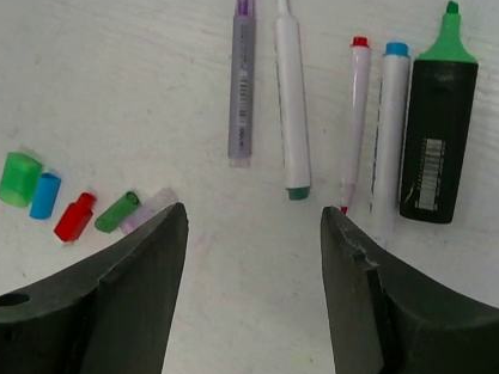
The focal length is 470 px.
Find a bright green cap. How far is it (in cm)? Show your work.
Pixel: (23, 171)
Edge pixels: (12, 204), (26, 156)
Apparent size = sqrt((26 - 12)**2 + (204 - 156)**2) = 50 px
Actual size ~ 3.4 cm
Distance from the camera = focal length * actual size / apparent size = 470 * 3.4 / 50 = 32.0 cm
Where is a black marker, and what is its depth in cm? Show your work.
Pixel: (443, 84)
Edge pixels: (423, 219), (454, 3)
Apparent size = sqrt((454 - 423)**2 + (219 - 3)**2) = 218 px
Actual size ~ 9.9 cm
Distance from the camera = focal length * actual size / apparent size = 470 * 9.9 / 218 = 21.3 cm
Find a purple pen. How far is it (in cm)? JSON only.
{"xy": [243, 38], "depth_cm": 24.8}
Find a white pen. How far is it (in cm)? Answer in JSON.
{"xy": [360, 48], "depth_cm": 22.6}
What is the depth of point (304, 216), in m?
0.25
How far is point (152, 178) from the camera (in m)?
0.28
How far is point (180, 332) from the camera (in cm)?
28.4
